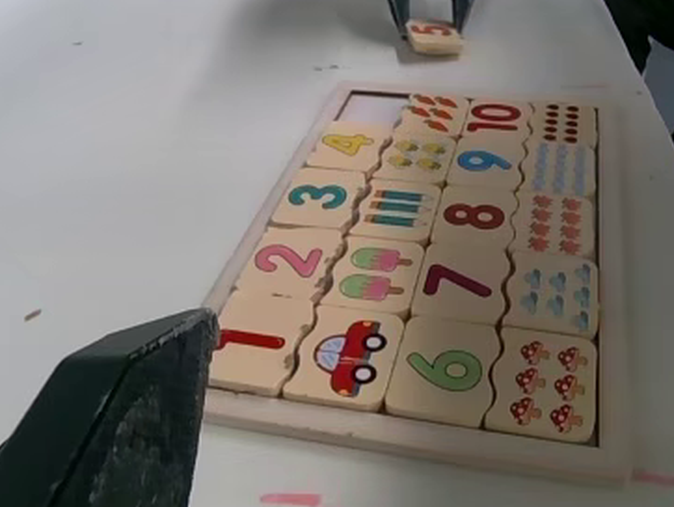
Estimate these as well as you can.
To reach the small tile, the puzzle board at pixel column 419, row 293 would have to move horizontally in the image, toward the right.
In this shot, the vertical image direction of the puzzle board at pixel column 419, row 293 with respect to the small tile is up.
